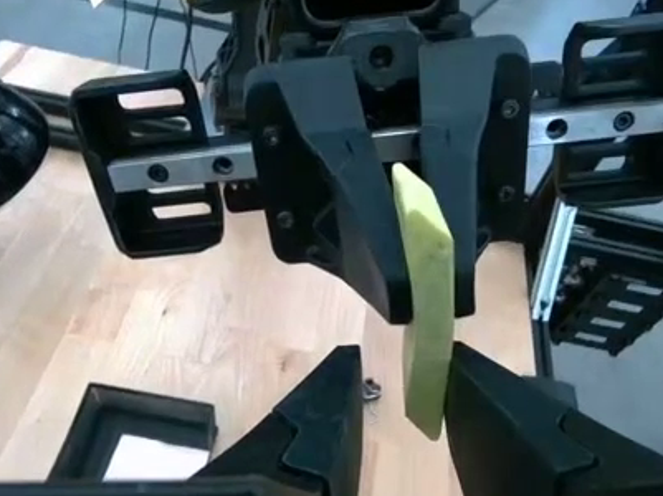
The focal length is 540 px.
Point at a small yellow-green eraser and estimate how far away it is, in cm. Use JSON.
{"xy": [425, 228], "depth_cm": 9.2}
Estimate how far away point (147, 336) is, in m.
0.518
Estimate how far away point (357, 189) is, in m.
0.113
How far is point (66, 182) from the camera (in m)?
0.619
